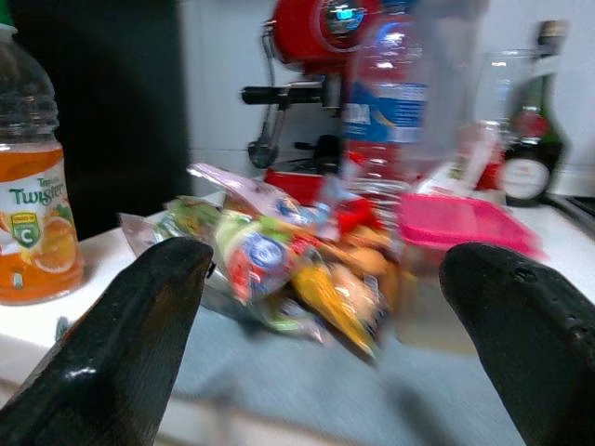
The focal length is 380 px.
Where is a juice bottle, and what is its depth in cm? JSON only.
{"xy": [33, 213], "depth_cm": 23.2}
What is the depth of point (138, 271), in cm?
7.4
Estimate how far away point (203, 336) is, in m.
0.209
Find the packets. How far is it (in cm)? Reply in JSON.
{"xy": [278, 260], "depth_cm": 19.2}
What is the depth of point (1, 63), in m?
0.216
